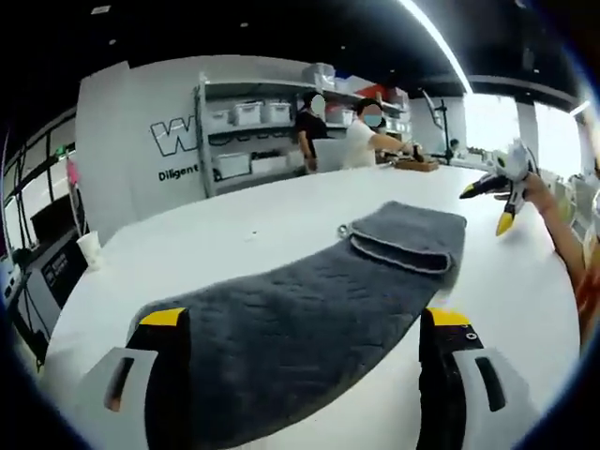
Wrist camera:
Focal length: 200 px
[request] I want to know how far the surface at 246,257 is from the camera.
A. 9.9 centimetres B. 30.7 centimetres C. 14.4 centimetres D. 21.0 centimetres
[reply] B.
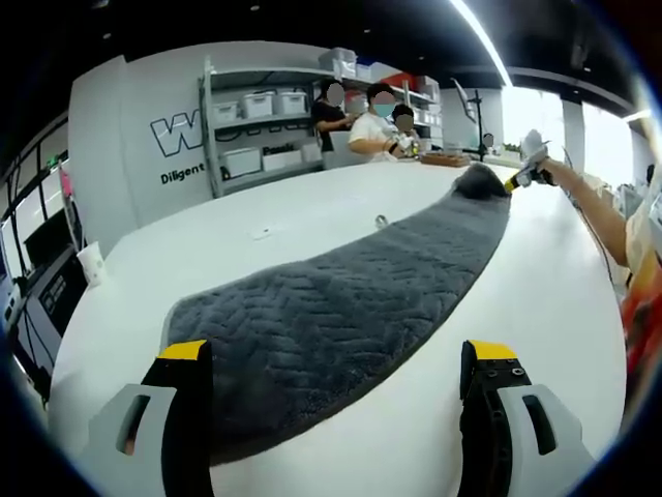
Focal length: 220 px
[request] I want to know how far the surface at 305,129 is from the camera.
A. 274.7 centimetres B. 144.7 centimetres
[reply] A.
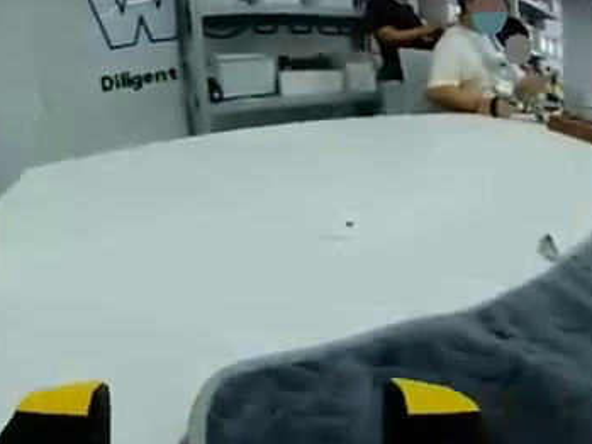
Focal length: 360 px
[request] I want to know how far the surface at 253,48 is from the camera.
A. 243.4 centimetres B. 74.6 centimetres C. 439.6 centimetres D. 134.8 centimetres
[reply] A.
